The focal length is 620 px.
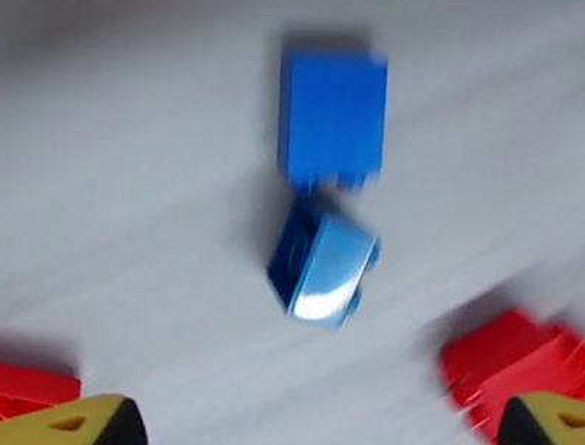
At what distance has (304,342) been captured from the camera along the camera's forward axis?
223mm

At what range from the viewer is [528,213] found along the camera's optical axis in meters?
0.233

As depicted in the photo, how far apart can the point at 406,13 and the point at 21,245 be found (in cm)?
15.2

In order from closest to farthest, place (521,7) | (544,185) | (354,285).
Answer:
(354,285), (521,7), (544,185)

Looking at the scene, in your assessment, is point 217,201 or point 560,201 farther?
point 560,201

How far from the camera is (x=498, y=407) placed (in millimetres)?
217

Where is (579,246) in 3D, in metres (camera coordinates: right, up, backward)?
(0.124, -0.013, -0.246)

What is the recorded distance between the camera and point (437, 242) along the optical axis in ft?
0.740

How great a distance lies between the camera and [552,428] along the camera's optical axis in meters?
0.079

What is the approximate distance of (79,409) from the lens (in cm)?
8.6

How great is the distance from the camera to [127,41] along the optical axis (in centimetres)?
17.9

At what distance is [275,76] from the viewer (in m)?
0.194

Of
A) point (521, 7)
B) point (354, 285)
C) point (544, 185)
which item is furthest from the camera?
point (544, 185)

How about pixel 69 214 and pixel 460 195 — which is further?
pixel 460 195

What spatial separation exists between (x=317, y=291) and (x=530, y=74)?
0.385 feet

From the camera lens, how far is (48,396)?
0.612 feet

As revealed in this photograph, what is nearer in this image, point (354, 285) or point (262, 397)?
point (354, 285)

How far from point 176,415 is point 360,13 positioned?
15.8cm

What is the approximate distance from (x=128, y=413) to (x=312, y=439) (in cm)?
16.0

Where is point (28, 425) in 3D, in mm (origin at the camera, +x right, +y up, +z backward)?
(-38, -30, -78)

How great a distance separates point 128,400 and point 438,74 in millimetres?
160

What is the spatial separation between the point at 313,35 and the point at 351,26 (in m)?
0.013

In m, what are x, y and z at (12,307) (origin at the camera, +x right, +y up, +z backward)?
(-0.096, -0.032, -0.193)
